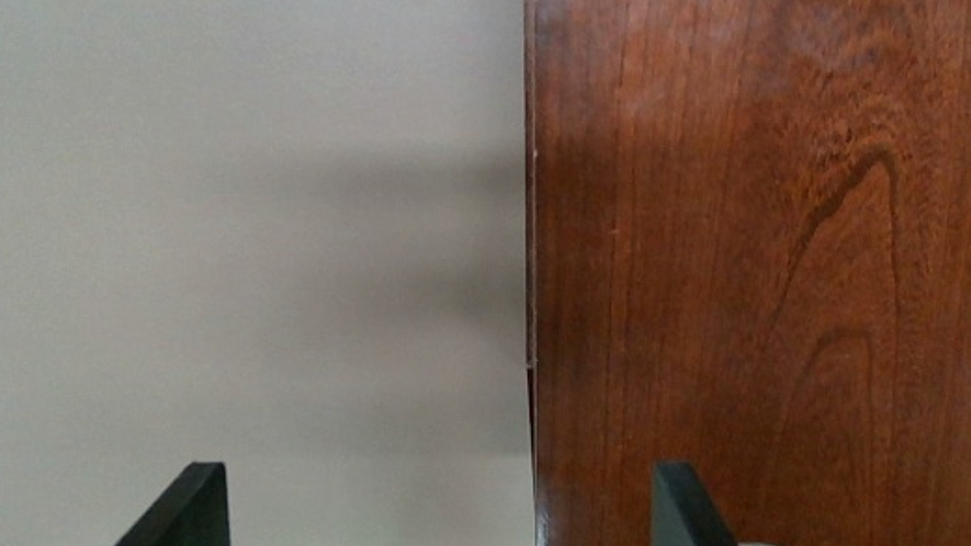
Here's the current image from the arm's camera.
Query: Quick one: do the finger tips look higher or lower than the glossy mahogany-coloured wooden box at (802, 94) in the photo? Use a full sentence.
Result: In the photo, the finger tips appear lower than the glossy mahogany-coloured wooden box at (802, 94).
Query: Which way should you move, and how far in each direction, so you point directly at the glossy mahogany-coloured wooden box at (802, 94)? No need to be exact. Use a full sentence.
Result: To center the glossy mahogany-coloured wooden box on the tool axis, the gripper moves 15 centimetres right and 10 centimetres up.
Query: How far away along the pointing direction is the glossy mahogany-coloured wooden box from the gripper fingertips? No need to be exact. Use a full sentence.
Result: Along the tool axis, the glossy mahogany-coloured wooden box sits beyond the tool tip by 16 centimetres.
